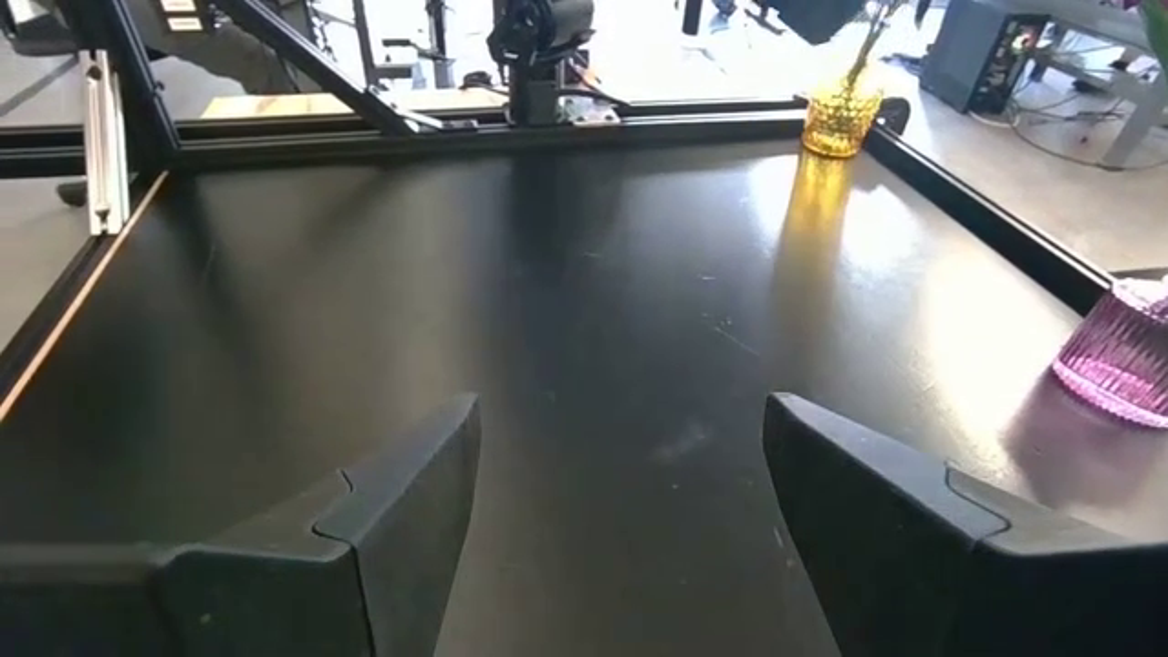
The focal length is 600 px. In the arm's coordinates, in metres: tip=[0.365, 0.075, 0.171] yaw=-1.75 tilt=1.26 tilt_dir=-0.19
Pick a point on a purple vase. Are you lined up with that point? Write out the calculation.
Purple vase: at (1108, 365)
Spot straight below the gripper: below the picture
Error right in the picture ≈ 0.308 m
Error up in the picture ≈ 0.186 m
Picture right, in the arm's axes = (cos(yaw), sin(yaw)) = (cos(-1.75), sin(-1.75)) = (-0.178, -0.984)
Picture up, in the arm's axes = (-sin(yaw), cos(yaw)) = (0.984, -0.178)
Move = error right * picture right + error up * picture up = 0.308 * (-0.178, -0.984) + 0.186 * (0.984, -0.178) = (0.128, -0.336) m
Goal = tip + move = (0.365, 0.075) + (0.128, -0.336) = (0.493, -0.261) m
Length of the move = sqrt(0.128^2 + (-0.336)^2) = 0.360 m
Lined up (within 0.02 m)? 0.360 >= 0.02, so no
